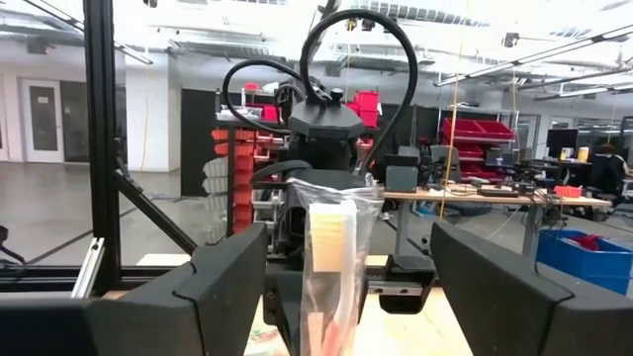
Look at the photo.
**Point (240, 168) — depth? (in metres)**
2.588 m.

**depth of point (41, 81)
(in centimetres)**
432.8 cm.

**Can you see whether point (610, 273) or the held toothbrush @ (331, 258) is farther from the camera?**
Point (610, 273).

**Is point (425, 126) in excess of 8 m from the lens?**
No.

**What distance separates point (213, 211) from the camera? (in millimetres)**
2712 mm.

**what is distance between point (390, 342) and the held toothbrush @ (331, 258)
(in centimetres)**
46.7 cm.

